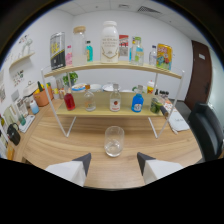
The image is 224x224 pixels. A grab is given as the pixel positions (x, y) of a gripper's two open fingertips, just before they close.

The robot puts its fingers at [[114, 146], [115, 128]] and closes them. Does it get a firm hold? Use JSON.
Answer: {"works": false, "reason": "blocked"}

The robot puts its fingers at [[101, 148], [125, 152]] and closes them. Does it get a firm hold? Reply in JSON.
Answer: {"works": false, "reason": "slips"}

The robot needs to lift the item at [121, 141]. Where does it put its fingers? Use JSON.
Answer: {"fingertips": [[102, 138], [126, 139]]}

